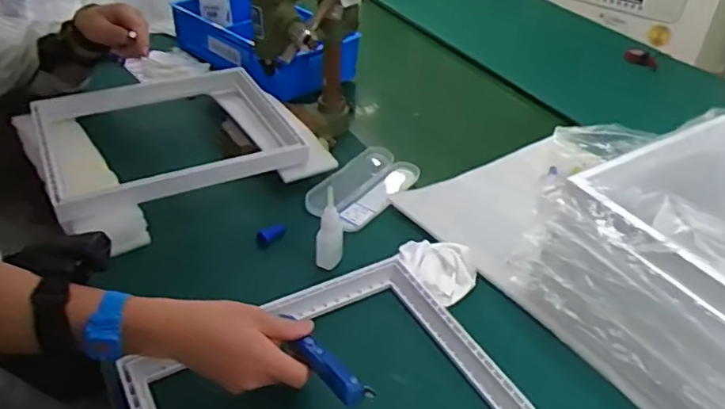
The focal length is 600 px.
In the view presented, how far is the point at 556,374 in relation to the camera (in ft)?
2.026

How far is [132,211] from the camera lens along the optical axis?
0.705m

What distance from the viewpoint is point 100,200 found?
0.689 m

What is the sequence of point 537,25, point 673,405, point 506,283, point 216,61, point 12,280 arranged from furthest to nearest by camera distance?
point 537,25, point 216,61, point 506,283, point 673,405, point 12,280

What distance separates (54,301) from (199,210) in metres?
0.278

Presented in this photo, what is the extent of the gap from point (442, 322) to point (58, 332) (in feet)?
1.197

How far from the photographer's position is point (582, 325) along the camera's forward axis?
23.15 inches

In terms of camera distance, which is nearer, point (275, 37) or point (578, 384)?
point (578, 384)

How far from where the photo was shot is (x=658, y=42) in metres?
1.613

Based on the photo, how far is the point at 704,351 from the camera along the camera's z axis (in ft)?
1.704

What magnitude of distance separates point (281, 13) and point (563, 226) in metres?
0.467

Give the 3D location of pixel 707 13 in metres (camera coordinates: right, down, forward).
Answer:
(0.880, -0.487, 1.516)

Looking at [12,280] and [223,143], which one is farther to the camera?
[223,143]

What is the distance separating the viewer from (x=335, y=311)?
663 mm

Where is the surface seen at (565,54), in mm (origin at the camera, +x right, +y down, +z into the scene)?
(499, -369, 1463)

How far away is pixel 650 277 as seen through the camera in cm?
53.7

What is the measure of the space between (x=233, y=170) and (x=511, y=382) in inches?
16.83

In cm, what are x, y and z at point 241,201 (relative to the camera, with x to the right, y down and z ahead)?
(-15.6, -0.4, 77.1)

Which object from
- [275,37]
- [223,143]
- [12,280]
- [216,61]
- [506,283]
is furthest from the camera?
[216,61]

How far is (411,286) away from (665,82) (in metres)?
0.979

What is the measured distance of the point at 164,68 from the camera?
3.458 ft

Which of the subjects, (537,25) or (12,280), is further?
(537,25)

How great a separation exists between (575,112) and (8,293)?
1.327 meters
